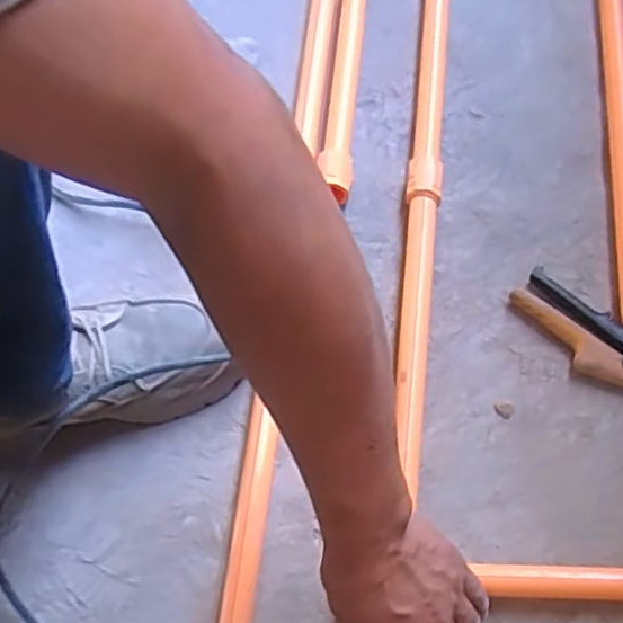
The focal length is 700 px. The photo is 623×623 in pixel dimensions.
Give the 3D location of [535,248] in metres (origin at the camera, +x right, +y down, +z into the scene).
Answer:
(0.216, -0.061, 0.668)

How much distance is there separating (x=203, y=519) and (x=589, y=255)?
430 millimetres

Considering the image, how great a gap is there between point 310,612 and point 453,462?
0.564 feet

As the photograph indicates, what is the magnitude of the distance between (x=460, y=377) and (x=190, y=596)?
29.4 cm

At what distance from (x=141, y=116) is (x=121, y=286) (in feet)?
1.543

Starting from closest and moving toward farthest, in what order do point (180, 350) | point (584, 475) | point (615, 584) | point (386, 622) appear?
point (386, 622)
point (615, 584)
point (584, 475)
point (180, 350)

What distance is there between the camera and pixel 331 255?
326mm

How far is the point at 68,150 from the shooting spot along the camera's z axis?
28.3 cm

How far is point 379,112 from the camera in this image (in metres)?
0.777

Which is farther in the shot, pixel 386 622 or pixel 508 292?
pixel 508 292

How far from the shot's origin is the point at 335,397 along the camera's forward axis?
13.82 inches

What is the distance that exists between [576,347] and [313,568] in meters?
0.300

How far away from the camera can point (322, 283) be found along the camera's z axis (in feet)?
1.050

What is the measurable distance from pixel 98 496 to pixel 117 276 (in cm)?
21.3

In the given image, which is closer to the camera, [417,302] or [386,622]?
[386,622]

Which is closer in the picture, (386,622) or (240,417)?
(386,622)

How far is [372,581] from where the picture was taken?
0.424 metres

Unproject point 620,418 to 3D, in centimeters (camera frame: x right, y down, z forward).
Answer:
(26.9, 9.1, 57.1)

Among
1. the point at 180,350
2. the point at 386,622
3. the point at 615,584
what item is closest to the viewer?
the point at 386,622

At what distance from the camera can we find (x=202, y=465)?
2.052 ft

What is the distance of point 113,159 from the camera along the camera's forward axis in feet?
0.946

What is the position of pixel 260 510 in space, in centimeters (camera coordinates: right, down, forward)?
(-4.1, 16.3, 57.1)

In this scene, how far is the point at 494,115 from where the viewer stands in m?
0.749
